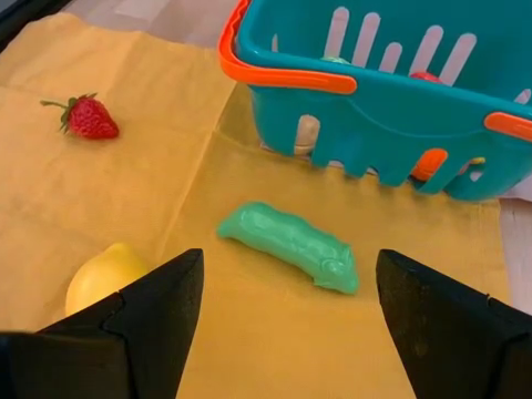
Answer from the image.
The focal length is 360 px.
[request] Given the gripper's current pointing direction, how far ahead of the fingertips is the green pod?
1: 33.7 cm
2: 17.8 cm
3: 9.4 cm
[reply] 3: 9.4 cm
